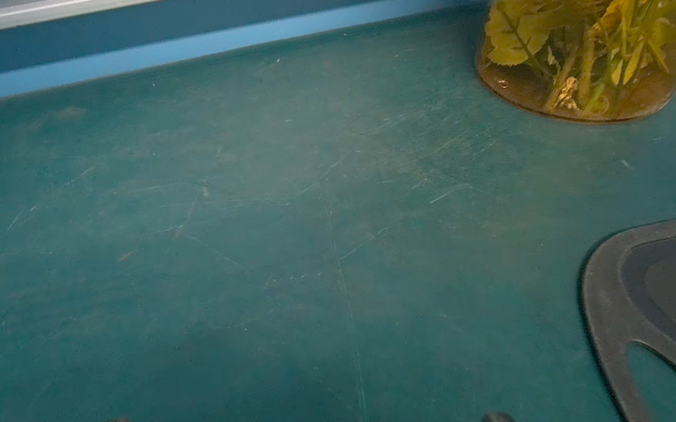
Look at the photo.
**Question:** Work out how far point column 347, row 420 is from the camera's viewpoint. I need it in mm. No need to be exact.
**Answer:** Somewhere near 148 millimetres.

**Question:** I want to know how far point column 299, row 53 is from the camera. I need it in mm. No need to be exact.
**Answer:** Close to 326 millimetres.

**Question:** Length of the straight line joining point column 660, row 8 and point column 568, row 343 in mm? No need to be exact.
**Answer:** ~182 millimetres

**Question:** what's the gap in depth from point column 623, row 303 to point column 660, row 8
I need it in mm. No need to be exact.
**Answer:** About 33 millimetres.

**Question:** In this image, which is closer: point column 333, row 105 or point column 96, row 202?
**Answer:** Point column 96, row 202 sits closer.

**Question:** Point column 568, row 343 is how far from the camera in mm? No need to be exact.
**Answer:** Its depth is about 168 millimetres.

**Question:** Give an estimate of the distance between point column 333, row 105 and point column 347, row 420. I need it in mm. No need to be exact.
**Answer:** Close to 203 millimetres.

